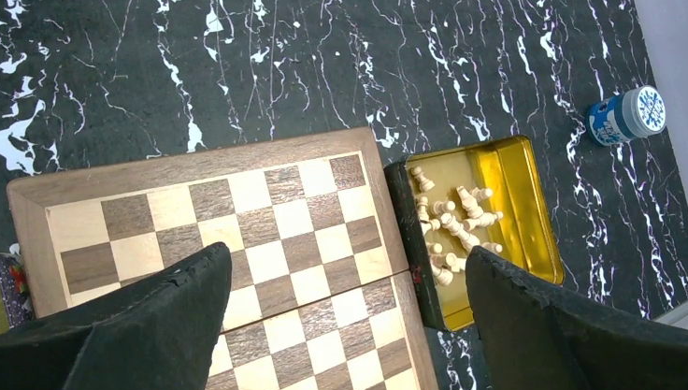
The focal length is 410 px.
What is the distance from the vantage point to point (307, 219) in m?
0.35

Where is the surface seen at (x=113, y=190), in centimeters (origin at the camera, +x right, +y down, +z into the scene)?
(-16.9, -0.3, 29.9)

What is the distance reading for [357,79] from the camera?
423 millimetres

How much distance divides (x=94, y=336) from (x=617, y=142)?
639 millimetres

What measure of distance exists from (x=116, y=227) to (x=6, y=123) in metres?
0.11

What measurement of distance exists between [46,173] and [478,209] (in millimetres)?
388

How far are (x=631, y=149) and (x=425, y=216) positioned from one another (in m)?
0.41

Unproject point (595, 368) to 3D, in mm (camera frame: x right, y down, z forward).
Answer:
(44, 30, 68)

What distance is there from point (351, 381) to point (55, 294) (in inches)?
9.28

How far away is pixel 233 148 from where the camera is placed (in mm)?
338

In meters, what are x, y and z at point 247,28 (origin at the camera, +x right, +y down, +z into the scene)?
(-0.090, -0.156, 0.384)

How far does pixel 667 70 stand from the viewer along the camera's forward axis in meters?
0.64

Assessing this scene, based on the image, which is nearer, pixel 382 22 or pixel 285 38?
pixel 285 38

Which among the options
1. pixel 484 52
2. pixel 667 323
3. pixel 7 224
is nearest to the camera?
pixel 7 224

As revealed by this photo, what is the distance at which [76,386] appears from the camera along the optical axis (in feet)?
0.22

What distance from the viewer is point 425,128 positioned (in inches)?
17.68

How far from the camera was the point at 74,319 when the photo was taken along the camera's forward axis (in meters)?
0.08

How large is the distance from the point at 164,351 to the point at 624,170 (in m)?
0.67

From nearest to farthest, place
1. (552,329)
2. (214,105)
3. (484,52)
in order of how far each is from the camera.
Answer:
(552,329)
(214,105)
(484,52)

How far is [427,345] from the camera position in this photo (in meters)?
0.38

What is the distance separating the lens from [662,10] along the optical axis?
63.8 cm

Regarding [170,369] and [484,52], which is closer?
[170,369]

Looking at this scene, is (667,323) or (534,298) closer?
(534,298)
